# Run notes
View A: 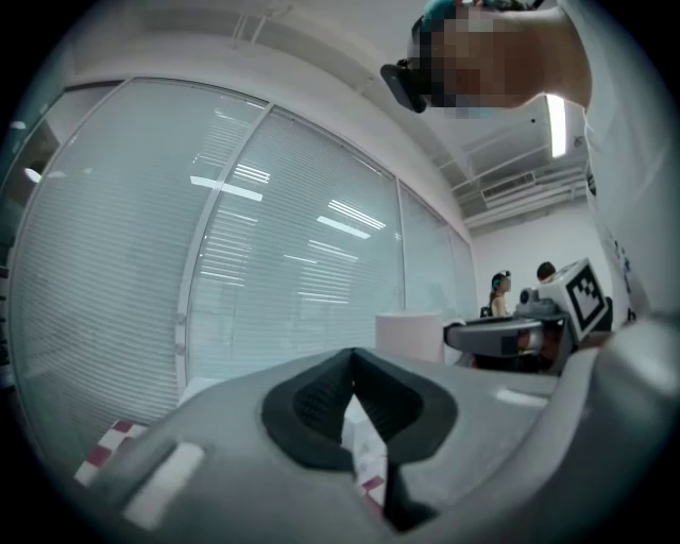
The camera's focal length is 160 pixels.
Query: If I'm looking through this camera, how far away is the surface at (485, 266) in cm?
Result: 250.6 cm
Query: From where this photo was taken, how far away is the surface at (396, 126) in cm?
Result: 178.6 cm
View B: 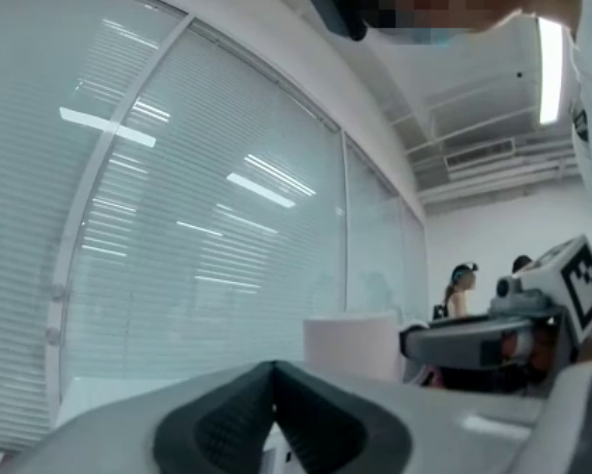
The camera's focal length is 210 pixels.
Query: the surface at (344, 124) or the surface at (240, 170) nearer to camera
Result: the surface at (240, 170)
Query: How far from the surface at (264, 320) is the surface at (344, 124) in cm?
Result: 158.5 cm
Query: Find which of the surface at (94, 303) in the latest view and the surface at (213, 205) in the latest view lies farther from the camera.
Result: the surface at (213, 205) in the latest view
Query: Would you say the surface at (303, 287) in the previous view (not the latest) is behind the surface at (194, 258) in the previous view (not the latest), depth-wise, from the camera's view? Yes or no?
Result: yes
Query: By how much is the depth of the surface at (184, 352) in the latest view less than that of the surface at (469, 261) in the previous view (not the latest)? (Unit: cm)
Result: 189.9 cm
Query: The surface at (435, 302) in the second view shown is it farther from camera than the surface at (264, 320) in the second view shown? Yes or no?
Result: yes
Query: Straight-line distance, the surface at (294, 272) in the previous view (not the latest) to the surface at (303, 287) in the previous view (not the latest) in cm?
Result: 7.8 cm
